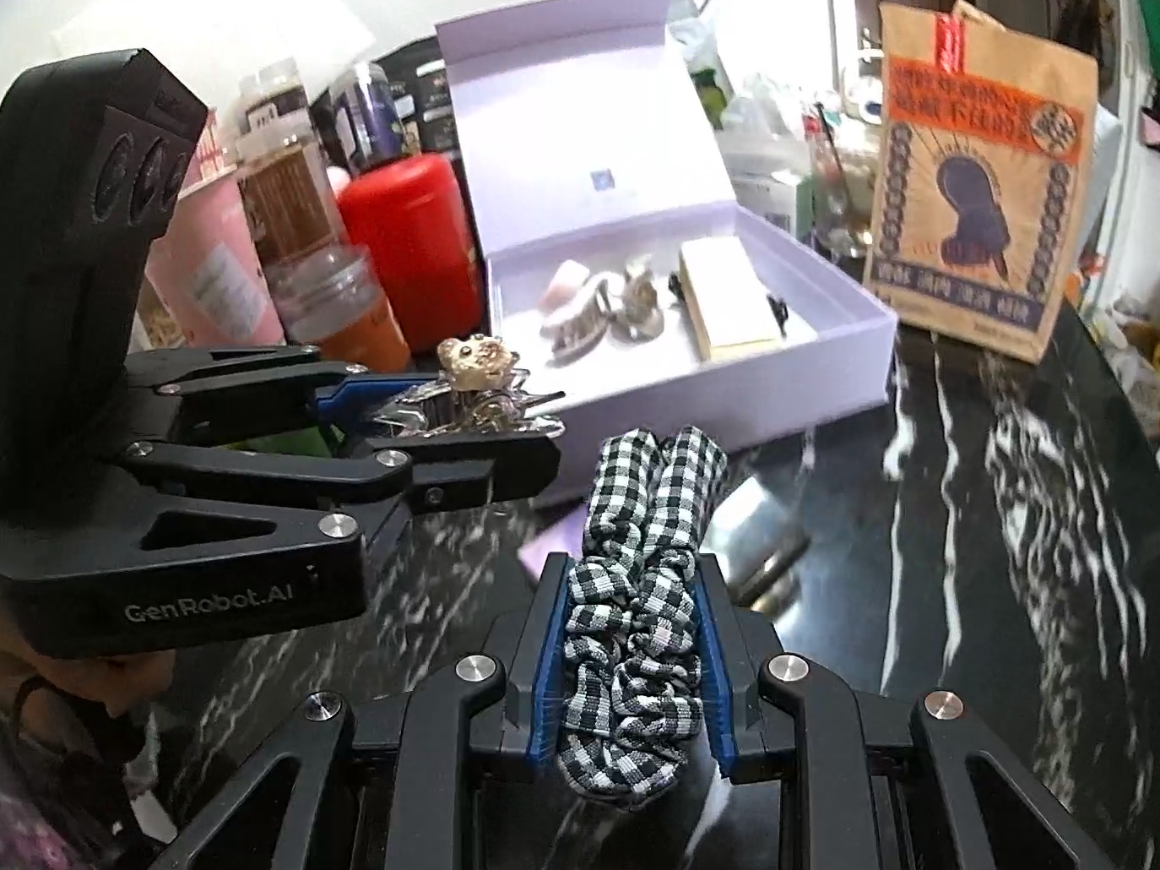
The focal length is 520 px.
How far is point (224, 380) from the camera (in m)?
0.118
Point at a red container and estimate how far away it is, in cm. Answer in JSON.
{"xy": [405, 210], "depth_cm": 33.3}
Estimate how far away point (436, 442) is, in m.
0.116
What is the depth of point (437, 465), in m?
0.116
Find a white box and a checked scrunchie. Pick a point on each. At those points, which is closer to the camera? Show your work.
White box: at (593, 160), depth ~ 40.2 cm
Checked scrunchie: at (631, 656), depth ~ 9.2 cm
Compare the depths: 9.2 < 40.2
Answer: checked scrunchie
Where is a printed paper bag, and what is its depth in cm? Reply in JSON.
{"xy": [987, 133], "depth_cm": 23.3}
